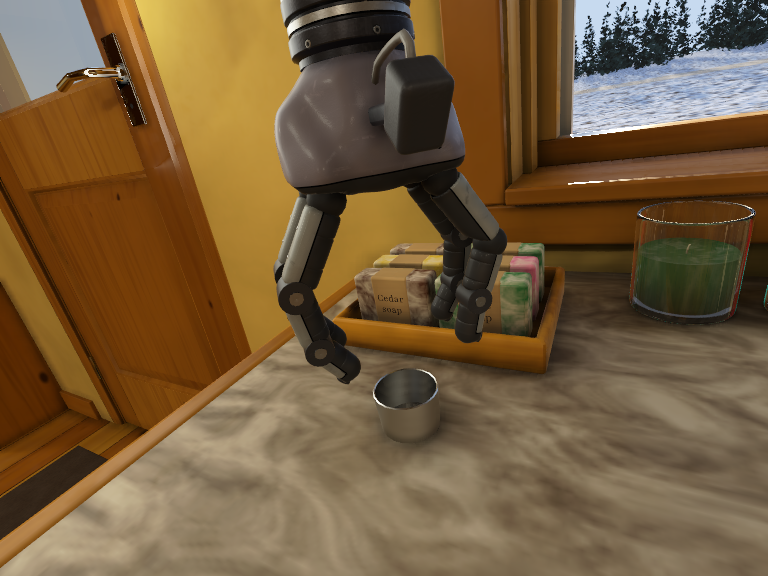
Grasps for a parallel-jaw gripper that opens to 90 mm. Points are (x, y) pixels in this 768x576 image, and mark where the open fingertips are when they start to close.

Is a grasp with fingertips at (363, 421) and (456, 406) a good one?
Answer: Yes

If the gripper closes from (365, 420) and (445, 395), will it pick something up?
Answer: Yes

